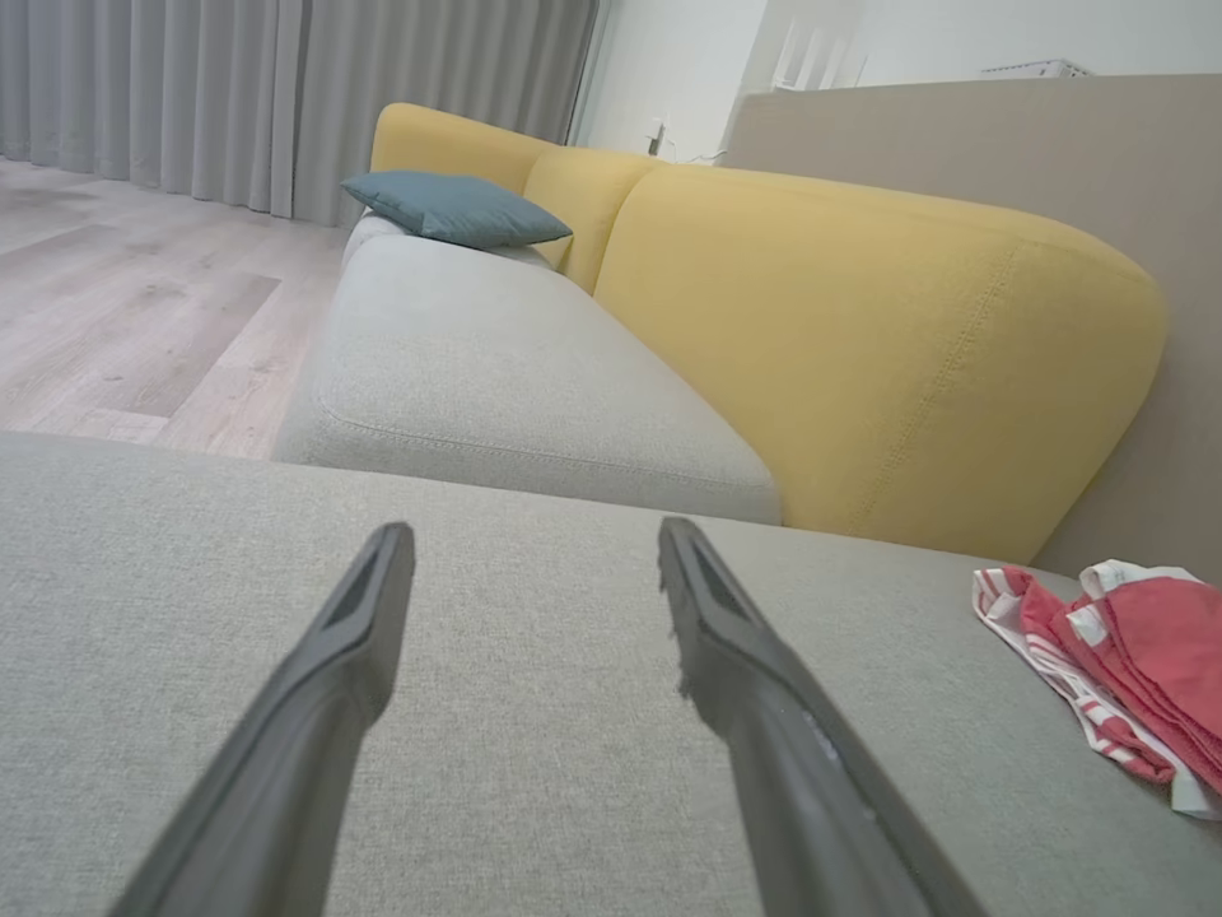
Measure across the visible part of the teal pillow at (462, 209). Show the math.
Physical size ≈ 65.2 cm
Endpoints: (342, 184), (570, 233)
Size in pixels = √((570 - 342)² + (233 - 184)²) = 233 px
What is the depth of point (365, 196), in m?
1.692
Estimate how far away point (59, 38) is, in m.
2.780
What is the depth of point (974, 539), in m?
0.704
